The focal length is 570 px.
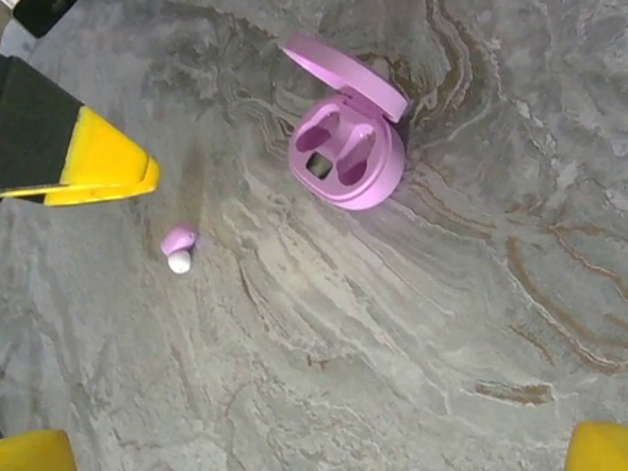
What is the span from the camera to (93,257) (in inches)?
15.17

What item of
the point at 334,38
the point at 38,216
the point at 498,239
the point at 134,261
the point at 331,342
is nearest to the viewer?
the point at 498,239

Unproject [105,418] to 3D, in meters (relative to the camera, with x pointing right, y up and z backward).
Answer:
(-0.118, -0.103, -0.317)

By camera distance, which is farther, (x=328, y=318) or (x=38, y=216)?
(x=38, y=216)

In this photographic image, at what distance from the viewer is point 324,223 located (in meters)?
0.249

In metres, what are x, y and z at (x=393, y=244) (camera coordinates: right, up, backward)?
(0.031, -0.003, -0.221)

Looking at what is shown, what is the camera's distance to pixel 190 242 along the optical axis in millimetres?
305

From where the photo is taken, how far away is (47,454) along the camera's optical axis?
8.6 cm

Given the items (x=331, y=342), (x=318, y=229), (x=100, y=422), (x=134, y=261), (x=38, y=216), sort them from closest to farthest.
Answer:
1. (x=331, y=342)
2. (x=318, y=229)
3. (x=100, y=422)
4. (x=134, y=261)
5. (x=38, y=216)

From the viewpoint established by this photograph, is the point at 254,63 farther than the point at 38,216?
No

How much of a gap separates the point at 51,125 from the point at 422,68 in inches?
6.18

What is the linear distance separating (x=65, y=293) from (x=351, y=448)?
0.883ft

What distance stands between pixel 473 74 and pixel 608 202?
7.6 centimetres

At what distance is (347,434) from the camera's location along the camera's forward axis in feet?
0.684

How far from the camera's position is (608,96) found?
182mm

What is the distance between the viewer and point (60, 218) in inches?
17.41

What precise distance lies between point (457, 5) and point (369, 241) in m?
0.106

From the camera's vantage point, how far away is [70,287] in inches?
15.55

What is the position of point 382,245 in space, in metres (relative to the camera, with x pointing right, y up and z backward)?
(0.027, -0.004, -0.225)

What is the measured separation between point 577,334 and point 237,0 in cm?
29.3

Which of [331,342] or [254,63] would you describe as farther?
[254,63]

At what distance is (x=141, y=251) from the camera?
34.6cm

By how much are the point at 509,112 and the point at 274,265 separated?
12.1cm
